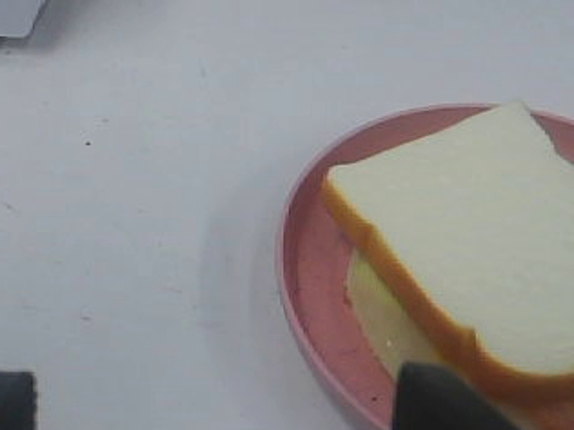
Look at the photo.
Checking: how far is the spot at pixel <511, 354> from my camera right now? Reply in plain English.
That's 346 millimeters.
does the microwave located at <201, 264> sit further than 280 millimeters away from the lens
I'd need a view that shows the microwave, and this one doesn't.
